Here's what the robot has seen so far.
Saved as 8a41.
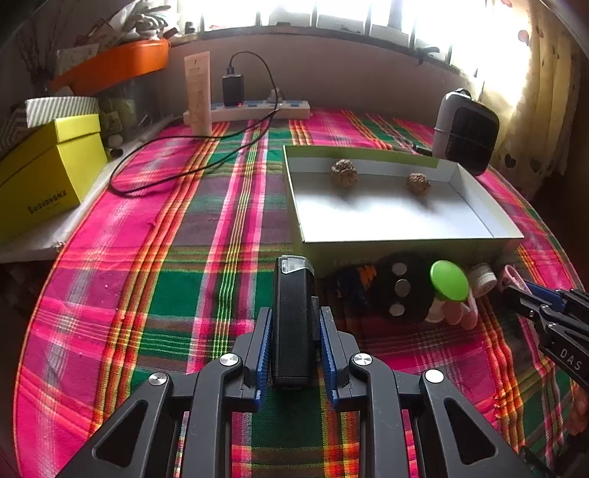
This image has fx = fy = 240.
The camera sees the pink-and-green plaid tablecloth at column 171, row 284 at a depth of 150 mm.
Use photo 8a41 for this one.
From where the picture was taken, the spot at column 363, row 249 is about 141 mm away.
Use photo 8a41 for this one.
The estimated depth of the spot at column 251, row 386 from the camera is 66 mm.
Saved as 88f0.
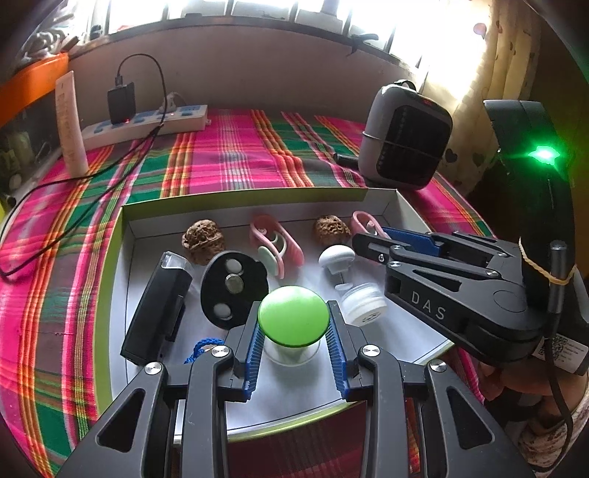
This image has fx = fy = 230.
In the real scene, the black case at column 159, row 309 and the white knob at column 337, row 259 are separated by 112 mm, point to point.
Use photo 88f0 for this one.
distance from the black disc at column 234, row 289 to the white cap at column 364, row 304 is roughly 73 mm
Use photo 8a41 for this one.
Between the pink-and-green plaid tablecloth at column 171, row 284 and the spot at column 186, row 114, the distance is 399 mm.
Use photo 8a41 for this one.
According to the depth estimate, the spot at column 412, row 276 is 135 mm from the camera.
